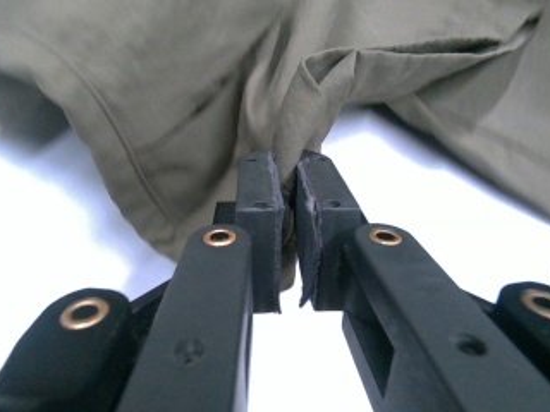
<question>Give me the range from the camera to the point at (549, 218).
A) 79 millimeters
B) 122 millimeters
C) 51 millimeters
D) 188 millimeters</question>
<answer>D) 188 millimeters</answer>
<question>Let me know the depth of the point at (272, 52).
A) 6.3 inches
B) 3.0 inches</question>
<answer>A) 6.3 inches</answer>
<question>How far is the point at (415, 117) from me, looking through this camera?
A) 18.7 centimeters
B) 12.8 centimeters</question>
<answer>A) 18.7 centimeters</answer>
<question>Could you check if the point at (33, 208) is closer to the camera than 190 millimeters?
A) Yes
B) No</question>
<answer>A) Yes</answer>
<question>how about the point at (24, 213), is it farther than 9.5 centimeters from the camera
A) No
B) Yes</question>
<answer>B) Yes</answer>
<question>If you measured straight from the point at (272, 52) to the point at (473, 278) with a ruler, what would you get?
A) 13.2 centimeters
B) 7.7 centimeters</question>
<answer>A) 13.2 centimeters</answer>
